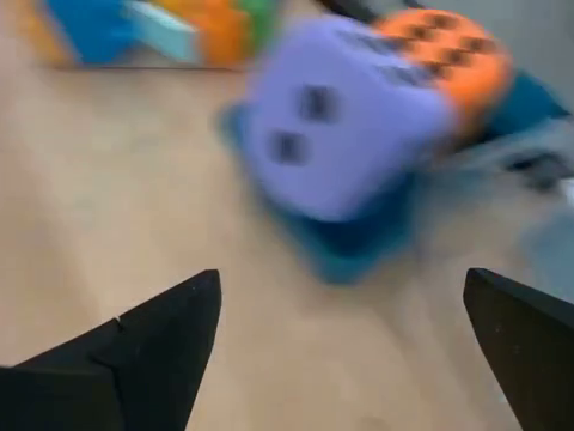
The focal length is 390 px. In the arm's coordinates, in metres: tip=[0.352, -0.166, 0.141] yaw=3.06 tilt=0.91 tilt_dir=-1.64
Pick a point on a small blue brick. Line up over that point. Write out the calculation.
Small blue brick: pixel (168, 35)
Going straight down, the gripper lands at: (325, 372)
Gap right in the image ≈ -0.126 m
Gap up in the image ≈ 0.254 m
Image right, in the arm's axes = (cos(yaw), sin(yaw)) = (cos(3.06), sin(3.06)) = (-0.997, 0.082)
Image up, in the arm's axes = (-sin(yaw), cos(yaw)) = (-0.082, -0.997)
Move = gap right × image right + gap up × image up = -0.126 × (-0.997, 0.082) + 0.254 × (-0.082, -0.997) = (0.105, -0.264) m
New position = tip + move = (0.352, -0.166) + (0.105, -0.264) = (0.457, -0.430) m
Length of the move = √(0.105² + (-0.264)²) = 0.284 m
Already lined up (within 0.02 m)? 0.284 ≥ 0.02, so no
